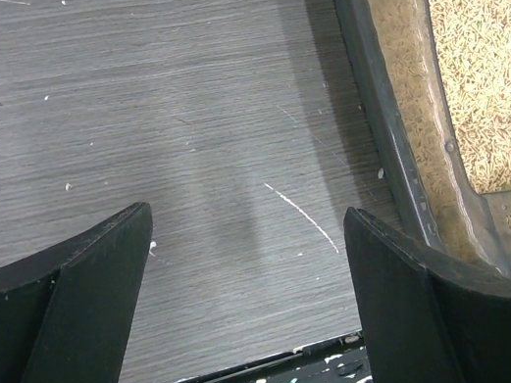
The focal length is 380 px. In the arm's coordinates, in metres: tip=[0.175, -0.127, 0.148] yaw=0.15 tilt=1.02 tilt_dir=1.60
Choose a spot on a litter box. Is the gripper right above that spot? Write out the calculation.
Litter box: pixel (510, 231)
Spot straight below the gripper: (213, 215)
Offset right in the image ≈ 0.178 m
Offset up in the image ≈ -0.010 m
Image right, in the arm's axes = (cos(yaw), sin(yaw)) = (cos(0.15), sin(0.15)) = (0.989, 0.149)
Image up, in the arm's axes = (-sin(yaw), cos(yaw)) = (-0.149, 0.989)
Move = offset right × image right + offset up × image up = 0.178 × (0.989, 0.149) + (-0.010) × (-0.149, 0.989) = (0.178, 0.017) m
New position = tip + move = (0.175, -0.127) + (0.178, 0.017) = (0.353, -0.110) m
Distance to move = √(0.178² + 0.017²) = 0.179 m
Lined up (within 0.02 m)? 0.179 ≥ 0.02, so no
